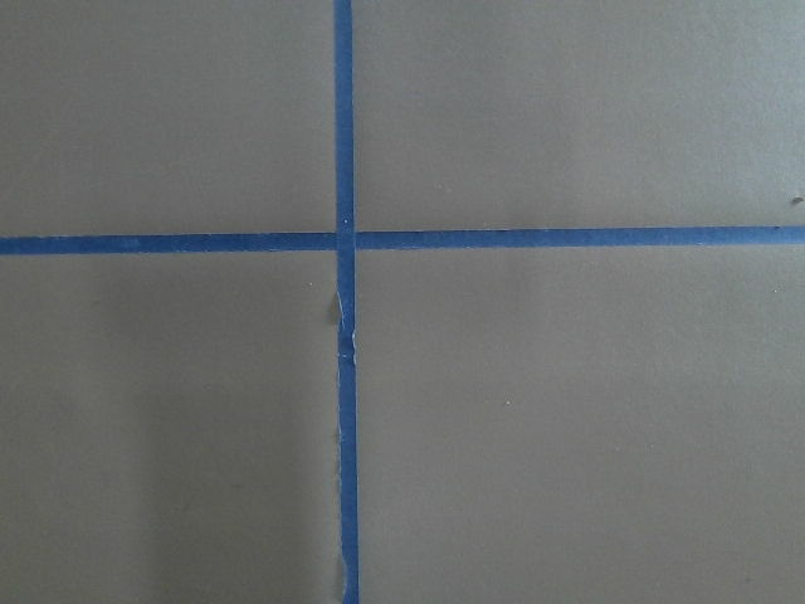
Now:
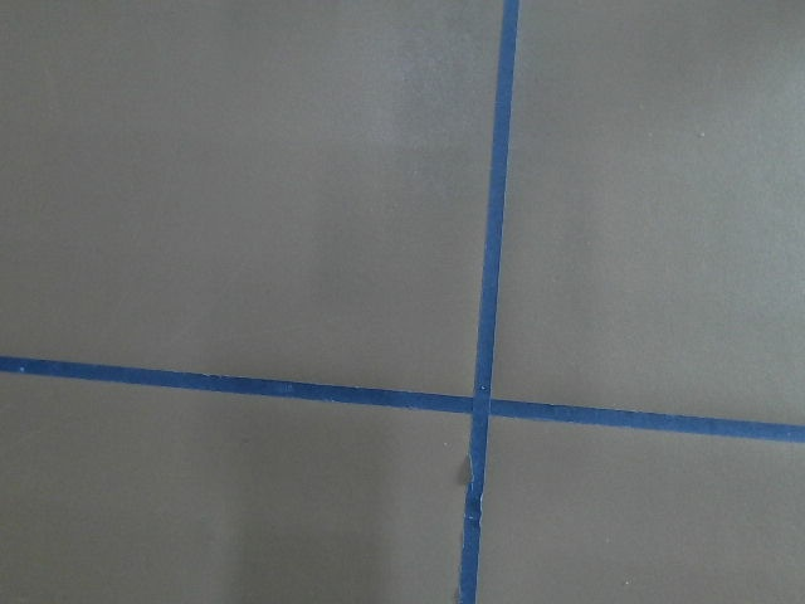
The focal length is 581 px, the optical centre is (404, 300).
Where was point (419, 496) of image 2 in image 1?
[289, 340]
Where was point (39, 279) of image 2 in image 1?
out of view
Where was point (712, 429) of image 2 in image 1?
[588, 241]
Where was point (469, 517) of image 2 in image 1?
[343, 356]
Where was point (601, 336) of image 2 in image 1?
[468, 153]
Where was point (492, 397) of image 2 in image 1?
[356, 229]
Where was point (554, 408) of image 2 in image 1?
[422, 235]
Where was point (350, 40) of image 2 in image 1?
out of view
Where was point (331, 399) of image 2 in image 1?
[183, 249]
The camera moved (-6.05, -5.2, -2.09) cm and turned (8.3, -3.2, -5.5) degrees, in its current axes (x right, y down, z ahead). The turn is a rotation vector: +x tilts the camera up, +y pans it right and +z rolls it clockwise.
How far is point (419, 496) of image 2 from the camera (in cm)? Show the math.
Same point in image 1: (289, 340)
Lens distortion: small
Corrected for the turn = (289, 340) rotated by (-8.3, 3.2, 5.5) degrees = (313, 415)
Disparity in x = 313 - 419 = -106 px
Pixels from centre = 313 - 404 = -91 px
Depth = (focal length * move right - pixels from centre * move ahead) / disparity = (581 * (-6.05) - (-91) * (-2.09)) / (-106) = (-3515.05 - 190.19) / (-106) = -3705.24 / (-106) = 35.0 cm
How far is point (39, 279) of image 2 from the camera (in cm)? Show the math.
Same point in image 1: out of view, so can't triangulate
Depth by eye: about 37.1 cm
